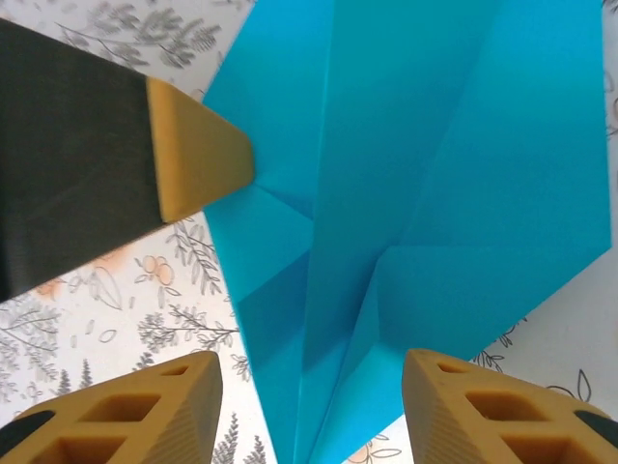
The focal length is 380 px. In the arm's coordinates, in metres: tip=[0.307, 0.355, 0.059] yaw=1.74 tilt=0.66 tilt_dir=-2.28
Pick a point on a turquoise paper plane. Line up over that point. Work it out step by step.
Turquoise paper plane: at (428, 197)
Going straight down, the gripper lands at: (350, 343)
Gap right in the image ≈ 0.023 m
Gap up in the image ≈ 0.045 m
Image right, in the arm's axes = (cos(yaw), sin(yaw)) = (cos(1.74), sin(1.74)) = (-0.168, 0.986)
Image up, in the arm's axes = (-sin(yaw), cos(yaw)) = (-0.986, -0.168)
Move = gap right × image right + gap up × image up = 0.023 × (-0.168, 0.986) + 0.045 × (-0.986, -0.168) = (-0.048, 0.015) m
Goal = tip + move = (0.307, 0.355) + (-0.048, 0.015) = (0.259, 0.370) m
Distance to move = √((-0.048)² + 0.015²) = 0.050 m
Lined up before moving (within 0.02 m)? 0.050 ≥ 0.02, so no
